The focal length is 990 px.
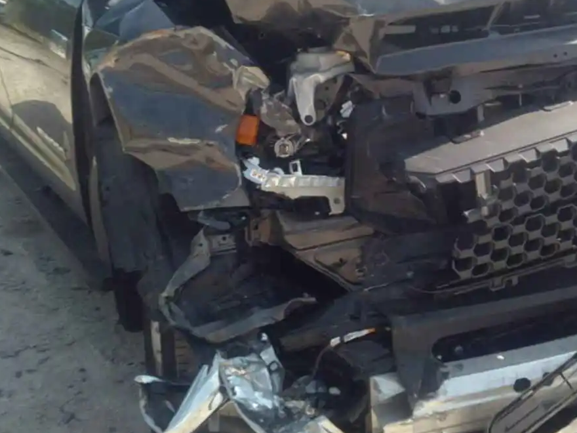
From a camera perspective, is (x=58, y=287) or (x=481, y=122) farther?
(x=58, y=287)

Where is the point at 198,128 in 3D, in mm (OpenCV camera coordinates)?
(-212, -208, 2371)

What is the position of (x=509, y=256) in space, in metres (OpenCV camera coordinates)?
(0.50, 0.09, 2.21)

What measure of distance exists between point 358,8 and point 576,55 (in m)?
0.54

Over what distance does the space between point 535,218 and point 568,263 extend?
0.17 m

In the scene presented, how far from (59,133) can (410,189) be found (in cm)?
169

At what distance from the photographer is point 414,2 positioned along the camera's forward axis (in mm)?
2236

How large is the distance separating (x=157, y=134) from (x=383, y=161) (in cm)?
57

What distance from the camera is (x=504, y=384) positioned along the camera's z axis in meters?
2.17

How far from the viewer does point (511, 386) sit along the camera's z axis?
85.5 inches

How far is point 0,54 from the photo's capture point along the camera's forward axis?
4325mm

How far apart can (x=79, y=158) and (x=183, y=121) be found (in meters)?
1.00

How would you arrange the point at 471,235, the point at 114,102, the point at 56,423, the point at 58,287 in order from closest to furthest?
the point at 471,235, the point at 114,102, the point at 56,423, the point at 58,287

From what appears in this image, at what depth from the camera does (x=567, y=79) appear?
2.41 metres

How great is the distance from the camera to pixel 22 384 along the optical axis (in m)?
3.69

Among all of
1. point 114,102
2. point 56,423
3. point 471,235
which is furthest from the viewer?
point 56,423

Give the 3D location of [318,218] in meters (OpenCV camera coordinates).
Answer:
(0.07, 0.00, 2.34)

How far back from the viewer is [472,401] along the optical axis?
215 cm

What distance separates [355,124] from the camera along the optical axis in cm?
230

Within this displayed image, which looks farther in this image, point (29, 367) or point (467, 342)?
point (29, 367)

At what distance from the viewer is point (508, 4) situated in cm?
235

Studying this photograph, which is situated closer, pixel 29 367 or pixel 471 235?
pixel 471 235

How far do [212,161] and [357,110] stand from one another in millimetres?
360
